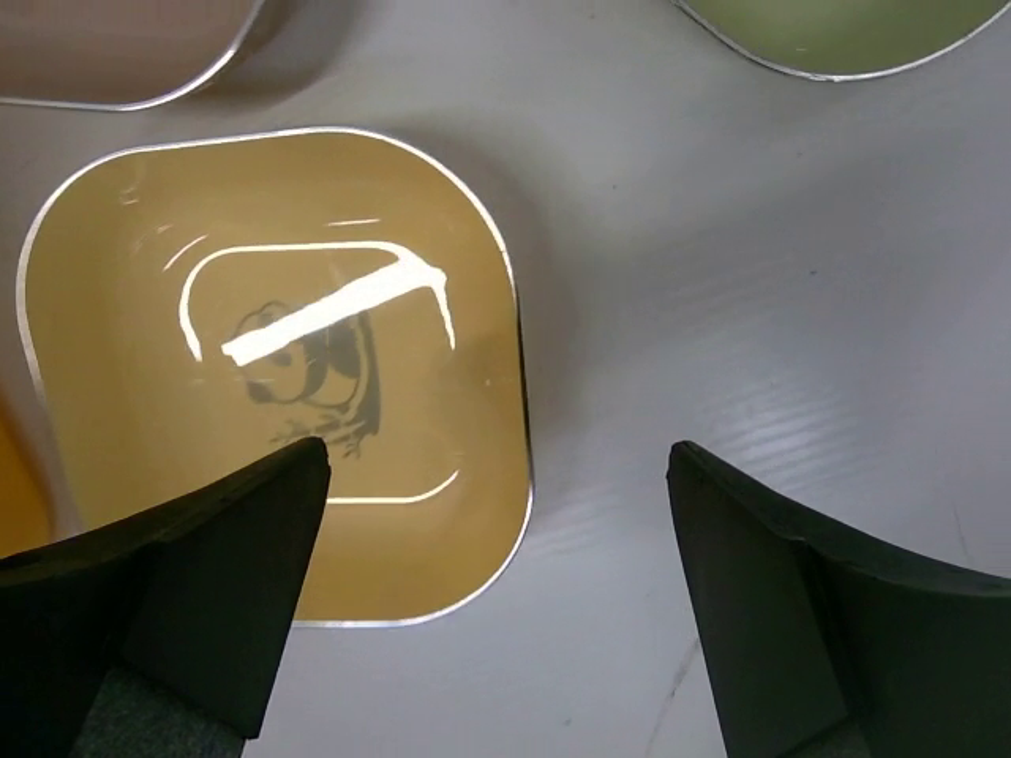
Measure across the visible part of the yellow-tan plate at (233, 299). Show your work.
True size ≈ 14.2 cm
Edge pixels: (48, 404), (520, 361)
Size in pixels = √((520 − 48)² + (404 − 361)²) = 474 px
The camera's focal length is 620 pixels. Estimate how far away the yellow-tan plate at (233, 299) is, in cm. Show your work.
Distance = focal length × true size ÷ size in pixels = 620 × 14.2 ÷ 474 = 18.6 cm
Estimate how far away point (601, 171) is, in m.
0.183
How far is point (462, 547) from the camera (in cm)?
20.3
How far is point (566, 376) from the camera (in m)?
0.199
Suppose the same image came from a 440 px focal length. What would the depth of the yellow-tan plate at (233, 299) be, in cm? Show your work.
Distance = focal length × true size ÷ size in pixels = 440 × 14.2 ÷ 474 = 13.2 cm
